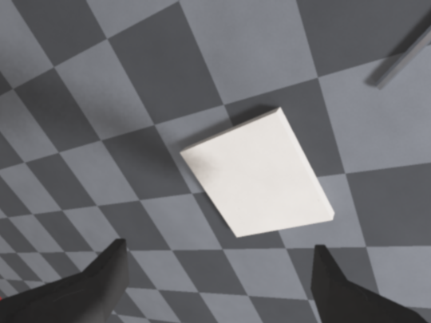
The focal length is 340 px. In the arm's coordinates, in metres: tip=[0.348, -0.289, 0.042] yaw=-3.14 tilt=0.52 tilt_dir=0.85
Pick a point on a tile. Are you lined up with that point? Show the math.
Tile: at (258, 176)
Where the gripper would land: (266, 183)
Gap right in the image ≈ -0.005 m
Gap up in the image ≈ 0.004 m
Image right, in the arm's axes = (cos(yaw), sin(yaw)) = (cos(-3.14), sin(-3.14)) = (-1.000, -0.002)
Image up, in the arm's axes = (-sin(yaw), cos(yaw)) = (0.002, -1.000)
Move = gap right × image right + gap up × image up = -0.005 × (-1.000, -0.002) + 0.004 × (0.002, -1.000) = (0.005, -0.004) m
Target = tip + move = (0.348, -0.289) + (0.005, -0.004) = (0.353, -0.293) m
Length of the move = √(0.005² + (-0.004)²) = 0.006 m
Lined up (within 0.02 m)? 0.006 < 0.02, so yes
